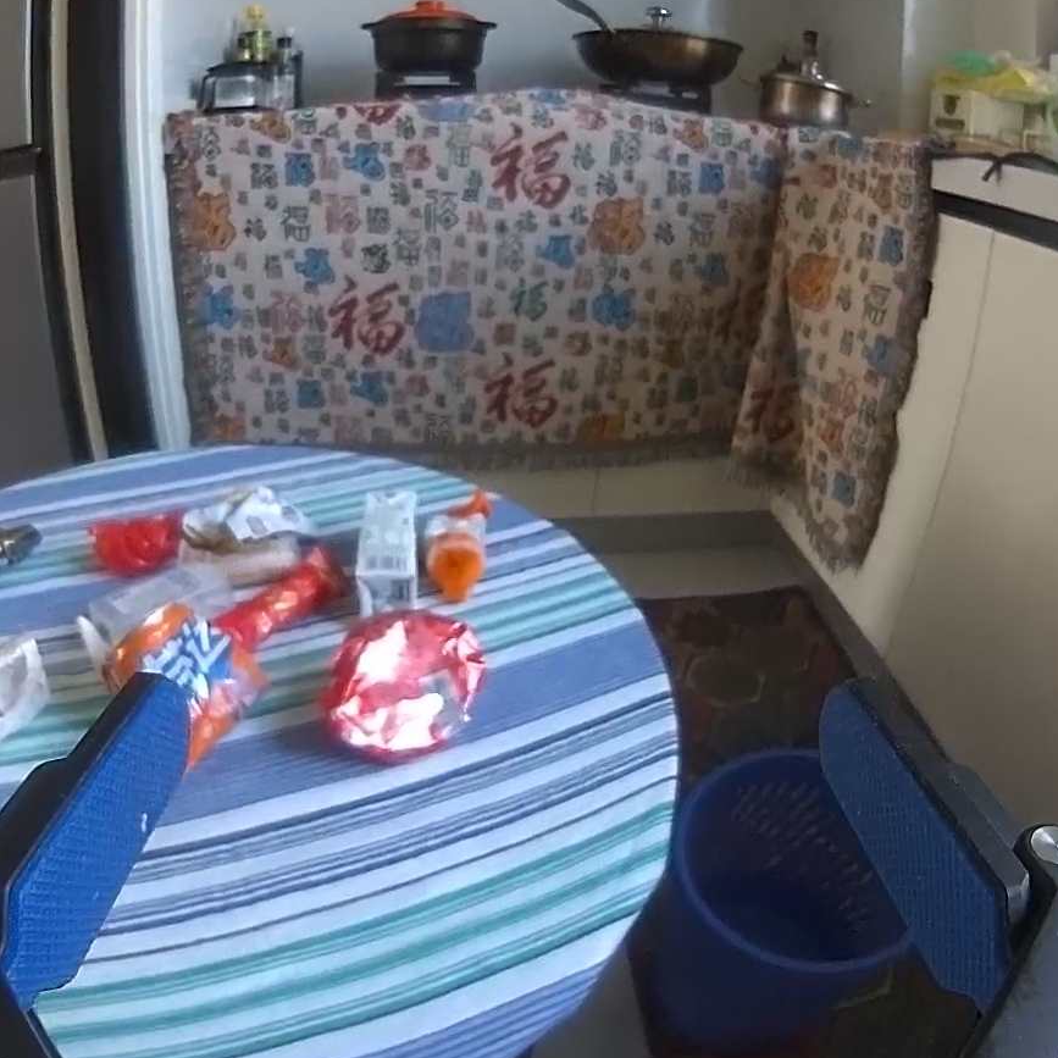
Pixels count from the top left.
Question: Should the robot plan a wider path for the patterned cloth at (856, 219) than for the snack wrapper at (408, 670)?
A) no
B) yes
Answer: B

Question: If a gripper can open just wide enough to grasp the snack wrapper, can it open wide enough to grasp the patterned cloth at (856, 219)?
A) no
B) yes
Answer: A

